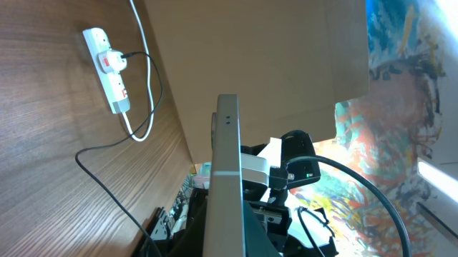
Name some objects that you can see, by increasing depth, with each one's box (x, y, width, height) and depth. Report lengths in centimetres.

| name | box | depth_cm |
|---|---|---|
| white power plug | [98, 50, 29, 24] | 52.4 |
| white power strip | [83, 28, 47, 86] | 52.8 |
| cardboard box | [145, 0, 224, 163] | 90.3 |
| colorful abstract painting | [292, 0, 155, 257] | 247.0 |

